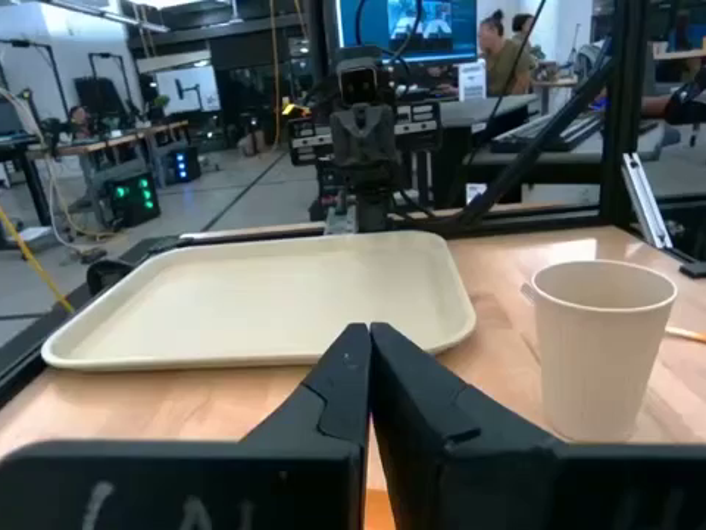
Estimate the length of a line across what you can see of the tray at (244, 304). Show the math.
Real size ≈ 45.9 cm
Opposite edges: (69, 319), (464, 288)
Size in the image = √((464 - 69)² + (319 - 288)²) = 396 px
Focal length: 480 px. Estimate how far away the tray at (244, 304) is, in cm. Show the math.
Distance = focal length · real size / size in the image = 480 · 45.9 / 396 = 55.6 cm
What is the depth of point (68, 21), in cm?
527.7
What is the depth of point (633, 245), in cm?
62.3
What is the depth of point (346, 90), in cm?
56.8
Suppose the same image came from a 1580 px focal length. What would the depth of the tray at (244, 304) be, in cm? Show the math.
Distance = focal length · real size / size in the image = 1580 · 45.9 / 396 = 183.1 cm
